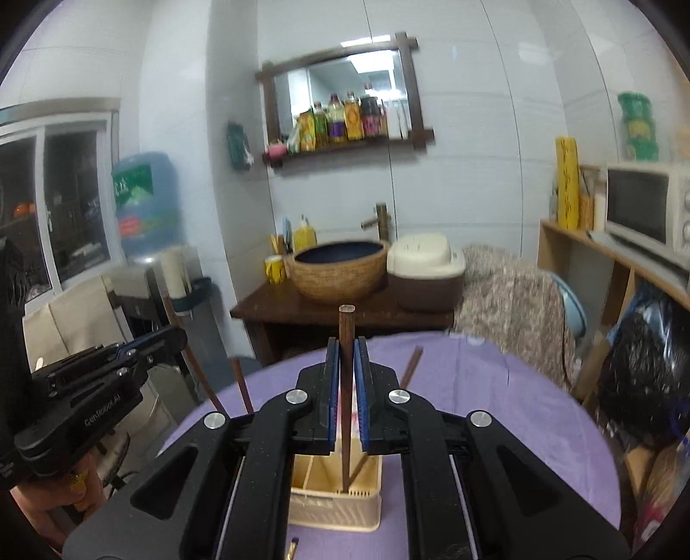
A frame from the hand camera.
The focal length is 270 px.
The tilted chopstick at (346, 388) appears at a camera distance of 123 millimeters.
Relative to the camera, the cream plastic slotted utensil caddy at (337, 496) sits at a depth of 166 millimeters.
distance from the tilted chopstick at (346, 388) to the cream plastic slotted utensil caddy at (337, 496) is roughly 135 millimeters
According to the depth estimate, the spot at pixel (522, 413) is 338 millimeters from the camera.
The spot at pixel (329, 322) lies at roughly 831 millimeters from the camera.
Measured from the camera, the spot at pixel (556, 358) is 659 millimeters away.
